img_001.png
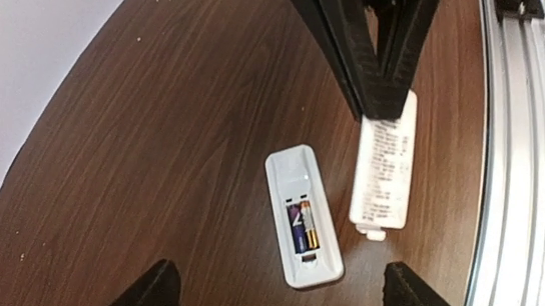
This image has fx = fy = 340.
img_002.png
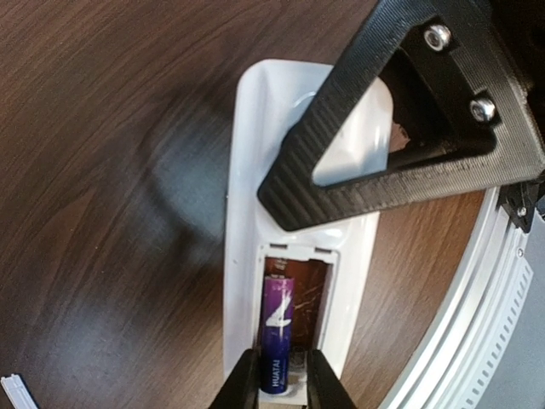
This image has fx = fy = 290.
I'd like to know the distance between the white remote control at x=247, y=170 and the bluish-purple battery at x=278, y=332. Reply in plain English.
Approximately 0.053 m.
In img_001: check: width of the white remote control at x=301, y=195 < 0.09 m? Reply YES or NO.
YES.
